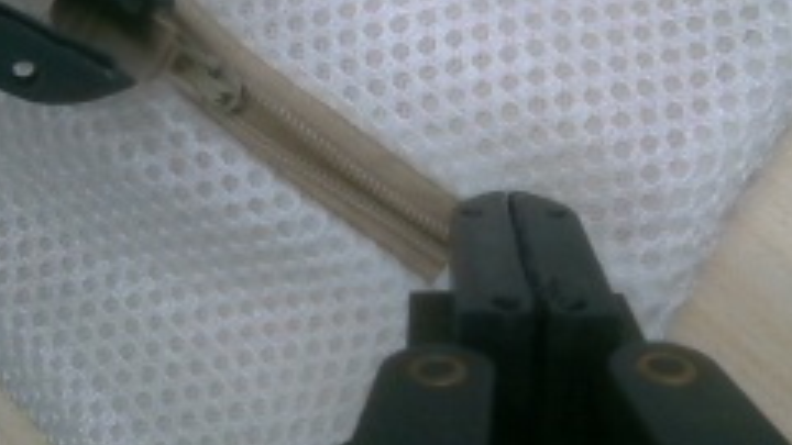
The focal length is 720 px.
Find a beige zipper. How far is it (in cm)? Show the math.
Location: (295, 133)
Endpoints: (243, 143), (286, 80)
Span in the image = sqrt((286 - 243)**2 + (143 - 80)**2) = 76 px
Real span ~ 1.3 cm
Depth = focal length * real span / span in the image = 720 * 1.3 / 76 = 12.3 cm
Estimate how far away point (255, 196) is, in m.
0.11
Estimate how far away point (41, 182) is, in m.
0.12
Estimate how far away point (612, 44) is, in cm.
11.2
